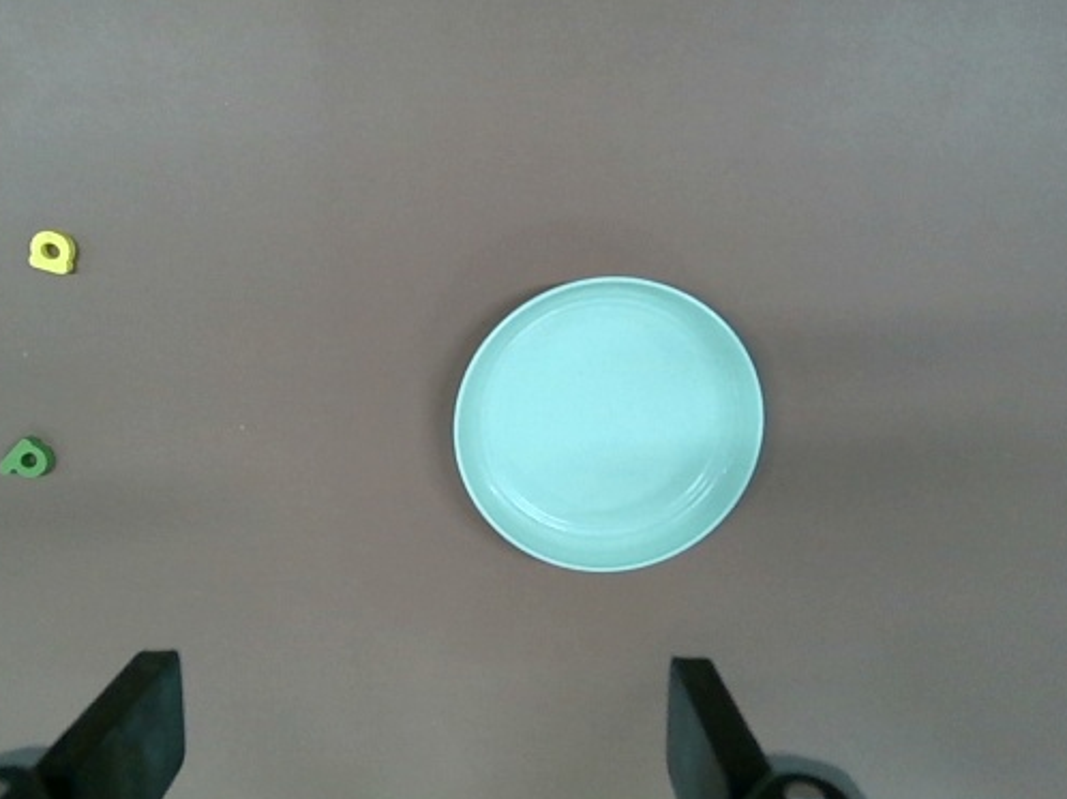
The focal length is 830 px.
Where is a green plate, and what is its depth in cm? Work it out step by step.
Pixel: (607, 414)
Edge pixels: (455, 424), (761, 424)
Apparent span = 761 - 455 = 306 px
Real span ≈ 19.5 cm
Distance = focal length · real span / apparent span = 830 · 19.5 / 306 = 52.9 cm
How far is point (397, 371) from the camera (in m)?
0.542
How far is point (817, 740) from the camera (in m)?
0.612
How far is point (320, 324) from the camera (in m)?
0.534
